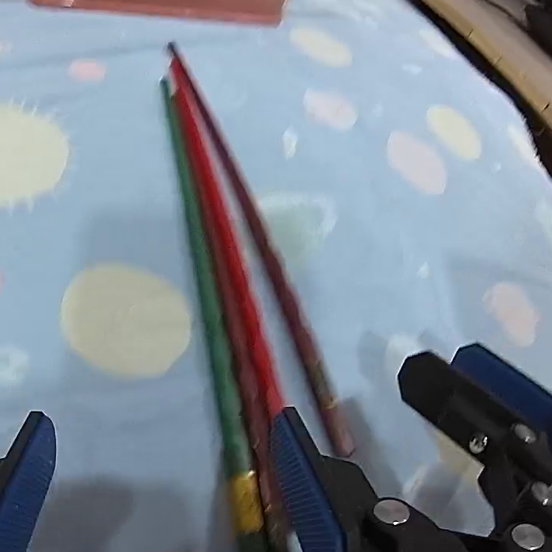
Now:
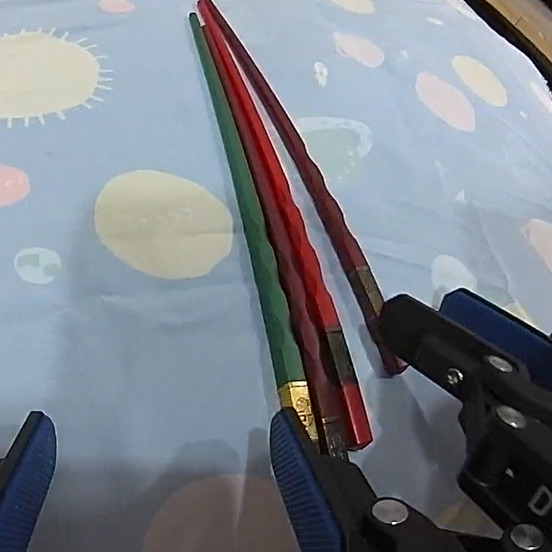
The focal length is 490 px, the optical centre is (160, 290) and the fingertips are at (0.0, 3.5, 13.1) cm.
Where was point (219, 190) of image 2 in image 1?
[180, 283]
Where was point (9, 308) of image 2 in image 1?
out of view
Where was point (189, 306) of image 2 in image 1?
[149, 404]
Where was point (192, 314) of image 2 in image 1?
[151, 411]
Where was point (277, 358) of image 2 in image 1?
[229, 451]
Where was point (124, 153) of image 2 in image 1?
[90, 244]
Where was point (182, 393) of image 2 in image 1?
[141, 483]
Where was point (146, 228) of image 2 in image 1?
[109, 325]
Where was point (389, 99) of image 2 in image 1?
[357, 165]
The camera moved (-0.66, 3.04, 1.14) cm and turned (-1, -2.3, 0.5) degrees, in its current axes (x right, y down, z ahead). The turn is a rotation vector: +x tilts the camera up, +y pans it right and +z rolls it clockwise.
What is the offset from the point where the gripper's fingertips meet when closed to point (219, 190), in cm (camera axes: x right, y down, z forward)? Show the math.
Same point in image 1: (180, 283)
Lens distortion: small
Corrected for the turn = (180, 283) rotated by (1, 2.3, -0.5) degrees = (200, 274)
Parallax in y = 274 - 190 = 84 px
Pixels from centre = 274 - 290 = -16 px
Depth = (focal length * move down - pixels from centre * move ahead) / parallax = (490 * 3.04 - (-16) * 1.14) / 84 = (1489.6 - (-18.24)) / 84 = 1507.84 / 84 = 18.0 cm
Right of the camera = (x - centre x) * depth / focal length = (219 - 160) * 18.0 / 490 = 2.2 cm
Down from the camera = (y - centre y) * depth / focal length = (190 - 290) * 18.0 / 490 = -3.7 cm
From the fingertips = (right, down, depth) - fingertips = (2.2, -3.7, 18.0) - (0.0, 3.5, 13.1) = (2.2, -7.2, 4.9) cm
Is that point where the fingertips would close? no
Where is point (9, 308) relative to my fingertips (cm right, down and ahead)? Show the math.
Same point in image 1: out of view, so can't triangulate
Estimated depth: about 14.1 cm
Right of the camera: about -4.5 cm
Down from the camera: about 0.5 cm
From the fingertips = (right, down, depth) - fingertips = (-4.5, 0.5, 14.1) - (0.0, 3.5, 13.1) = (-4.5, -3.0, 1.0) cm
Is that point where the fingertips would close? no
